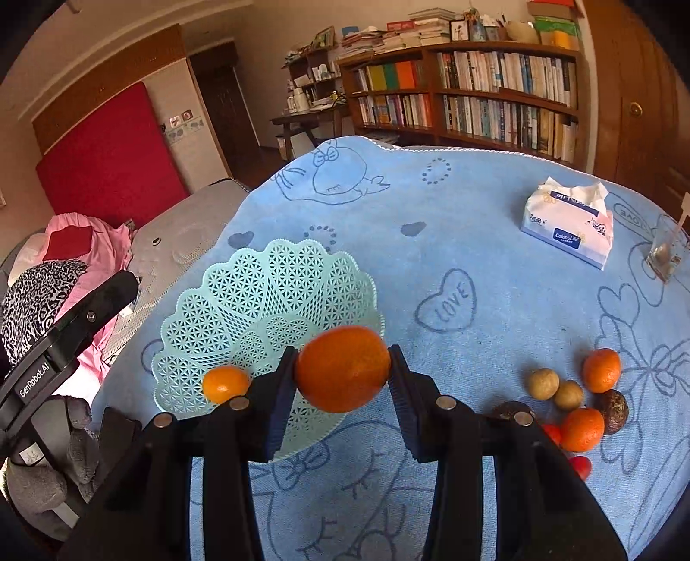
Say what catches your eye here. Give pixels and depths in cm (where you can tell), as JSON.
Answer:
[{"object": "blue cartoon-printed cloth", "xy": [431, 241], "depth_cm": 30.8}, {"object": "mint-green lattice basket", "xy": [259, 285], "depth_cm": 28.5}, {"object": "glass", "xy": [663, 255]}, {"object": "tissue pack", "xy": [568, 224], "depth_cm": 22.4}, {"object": "mandarin", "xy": [342, 368], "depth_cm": 9.7}]

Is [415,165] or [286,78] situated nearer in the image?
[415,165]

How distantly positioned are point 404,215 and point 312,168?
16.8 centimetres

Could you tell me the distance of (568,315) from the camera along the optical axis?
0.634 feet

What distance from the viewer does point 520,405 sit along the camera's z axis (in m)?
0.15

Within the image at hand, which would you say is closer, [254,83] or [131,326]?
[131,326]

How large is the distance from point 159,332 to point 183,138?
11.896 feet

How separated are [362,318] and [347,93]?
2.07m

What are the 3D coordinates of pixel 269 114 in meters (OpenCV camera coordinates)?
(-1.224, -2.823, 3.641)

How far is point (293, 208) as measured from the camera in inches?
14.69

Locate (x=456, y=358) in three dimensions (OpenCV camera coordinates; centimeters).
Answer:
(9.7, 6.4, 20.6)

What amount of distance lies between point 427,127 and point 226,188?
5.251 ft

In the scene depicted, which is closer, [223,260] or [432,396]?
[432,396]

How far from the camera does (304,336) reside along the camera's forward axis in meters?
0.26

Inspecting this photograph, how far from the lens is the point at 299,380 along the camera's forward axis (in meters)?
0.10

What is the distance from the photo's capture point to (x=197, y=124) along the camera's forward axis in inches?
105.22

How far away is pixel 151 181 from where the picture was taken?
2354 millimetres

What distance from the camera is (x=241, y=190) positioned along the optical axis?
1.83 meters
